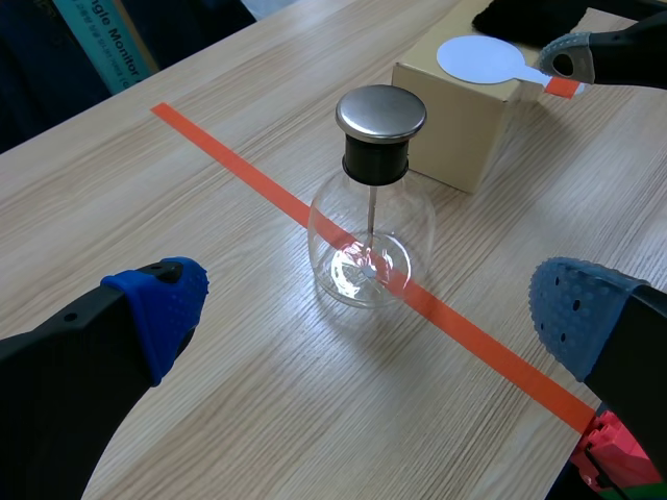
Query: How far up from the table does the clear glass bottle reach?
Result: ~6.2 inches
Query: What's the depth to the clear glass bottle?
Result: ~10.5 inches
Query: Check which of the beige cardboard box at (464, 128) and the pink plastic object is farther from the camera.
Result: the beige cardboard box
